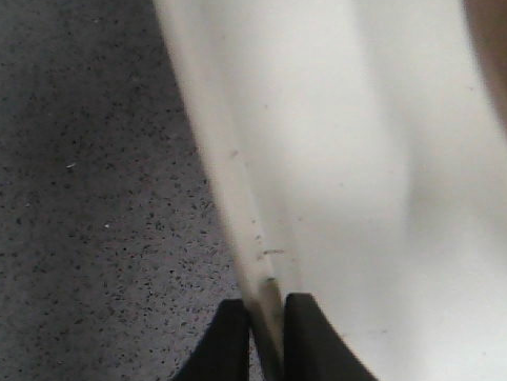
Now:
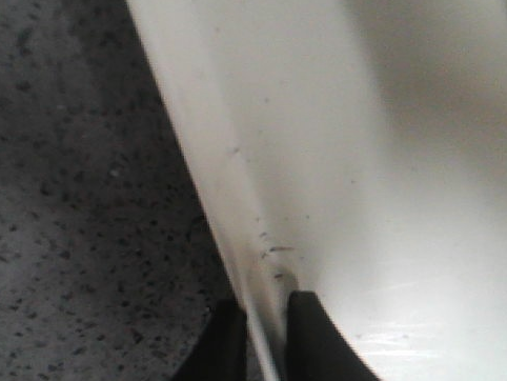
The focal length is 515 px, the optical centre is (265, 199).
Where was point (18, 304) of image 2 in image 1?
[46, 298]
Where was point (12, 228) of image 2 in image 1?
[49, 256]
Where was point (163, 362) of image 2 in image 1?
[123, 326]
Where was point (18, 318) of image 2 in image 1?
[45, 306]
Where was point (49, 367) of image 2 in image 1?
[59, 334]
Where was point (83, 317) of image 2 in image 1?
[82, 303]
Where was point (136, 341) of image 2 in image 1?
[109, 315]
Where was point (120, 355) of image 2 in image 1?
[100, 324]
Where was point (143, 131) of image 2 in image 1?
[122, 207]
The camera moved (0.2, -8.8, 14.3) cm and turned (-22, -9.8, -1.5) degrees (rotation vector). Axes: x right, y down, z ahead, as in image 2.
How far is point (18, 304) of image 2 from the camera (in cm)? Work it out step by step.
Same point in image 1: (46, 298)
Lens distortion: small
With the camera's turn undone = (46, 298) rotated by (22, 9.8, 1.5) degrees = (144, 93)
Disparity in y = 93 − 304 = -211 px
Pixels from centre = 93 − 199 = -106 px
Depth = (focal length × move down − pixels from centre × move ahead) / disparity = (515 × (-8.8) − (-106) × 14.3) / (-211) = (-4532 − (-1515.8)) / (-211) = -3016.2 / (-211) = 14.3 cm
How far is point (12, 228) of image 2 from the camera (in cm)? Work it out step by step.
Same point in image 1: (49, 256)
Lens distortion: small
With the camera's turn undone = (49, 256) rotated by (22, 9.8, 1.5) degrees = (143, 52)
Disparity in y = 52 − 228 = -176 px
Pixels from centre = 52 − 199 = -147 px
Depth = (focal length × move down − pixels from centre × move ahead) / disparity = (515 × (-8.8) − (-147) × 14.3) / (-176) = (-4532 − (-2102.1)) / (-176) = -2429.9 / (-176) = 13.8 cm
